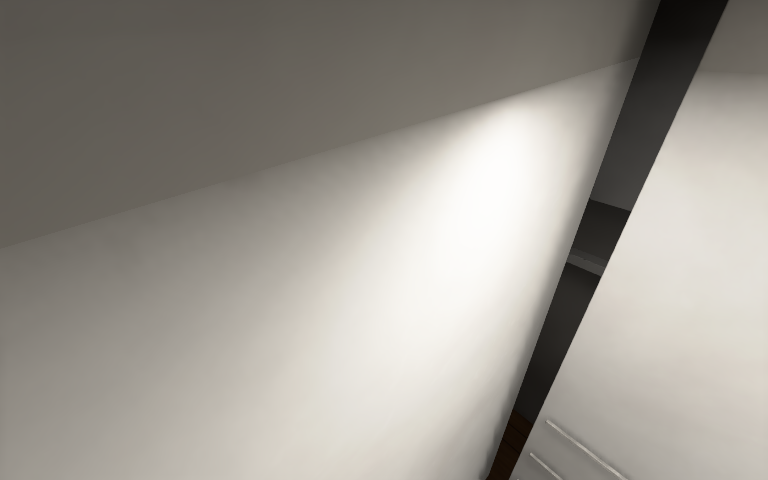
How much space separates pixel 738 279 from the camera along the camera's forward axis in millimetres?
408

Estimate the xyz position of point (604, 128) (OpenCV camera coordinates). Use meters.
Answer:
(0.359, -0.181, 0.517)

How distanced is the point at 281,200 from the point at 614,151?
1171 mm

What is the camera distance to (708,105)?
0.366m

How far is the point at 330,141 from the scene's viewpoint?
18.0cm

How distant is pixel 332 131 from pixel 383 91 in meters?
0.042

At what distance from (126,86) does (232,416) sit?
20.1 cm

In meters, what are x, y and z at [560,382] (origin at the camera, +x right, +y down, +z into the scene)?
(0.387, 0.313, 0.697)

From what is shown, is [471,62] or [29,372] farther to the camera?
[471,62]

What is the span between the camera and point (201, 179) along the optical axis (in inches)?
5.62

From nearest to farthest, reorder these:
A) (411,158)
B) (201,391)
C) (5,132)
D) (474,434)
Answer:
(5,132)
(201,391)
(411,158)
(474,434)

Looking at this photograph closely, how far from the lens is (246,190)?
0.159 m

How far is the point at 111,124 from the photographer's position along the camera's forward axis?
115 millimetres

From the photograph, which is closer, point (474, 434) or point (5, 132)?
point (5, 132)

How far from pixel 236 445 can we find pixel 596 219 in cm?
175.8

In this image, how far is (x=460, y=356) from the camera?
1.595 ft

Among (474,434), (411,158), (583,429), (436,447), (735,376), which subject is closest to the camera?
(411,158)

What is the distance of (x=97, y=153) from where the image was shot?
0.116 metres

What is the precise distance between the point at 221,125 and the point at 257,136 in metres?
0.016

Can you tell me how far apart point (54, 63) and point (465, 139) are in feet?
0.794

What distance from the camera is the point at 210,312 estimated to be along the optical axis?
0.172 metres

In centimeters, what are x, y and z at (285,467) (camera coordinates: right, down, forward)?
(-8.7, 20.2, 28.2)

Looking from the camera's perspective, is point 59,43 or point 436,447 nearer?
point 59,43
